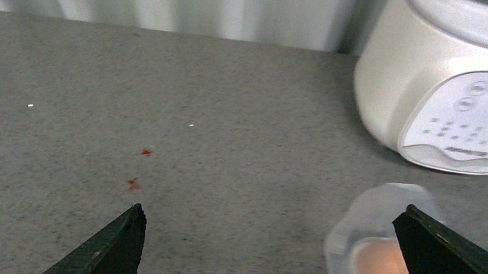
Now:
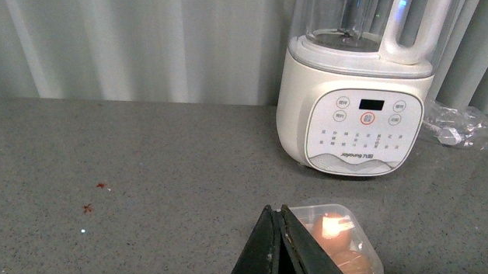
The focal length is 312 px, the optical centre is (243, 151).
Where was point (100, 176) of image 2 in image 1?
[145, 139]
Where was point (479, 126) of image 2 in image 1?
out of view
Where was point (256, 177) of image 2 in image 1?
[328, 157]
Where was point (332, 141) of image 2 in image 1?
[442, 132]
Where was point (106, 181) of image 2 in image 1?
[152, 147]
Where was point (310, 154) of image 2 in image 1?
[405, 143]
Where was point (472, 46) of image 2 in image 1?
out of view
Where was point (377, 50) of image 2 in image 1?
out of view
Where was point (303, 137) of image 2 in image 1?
[403, 121]
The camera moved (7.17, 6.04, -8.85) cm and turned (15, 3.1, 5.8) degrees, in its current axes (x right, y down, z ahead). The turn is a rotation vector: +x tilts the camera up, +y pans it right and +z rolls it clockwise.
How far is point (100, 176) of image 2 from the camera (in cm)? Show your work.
In image 1: (145, 139)
Lens distortion: small
With the camera's turn undone = (145, 139) rotated by (-15, -3.1, -5.8) degrees = (126, 234)
Shift in y = 234 − 176 = 58 px
Pixels from centre = 234 − 151 = 83 px
Depth = (focal length × move down − pixels from centre × move ahead) / shift = (312 × 6.04 − 83 × (-8.85)) / 58 = (1884.48 − (-734.55)) / 58 = 2619.03 / 58 = 45.2 cm
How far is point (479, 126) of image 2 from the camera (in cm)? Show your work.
In image 1: out of view, so can't triangulate
Depth by eye ≈ 57.4 cm
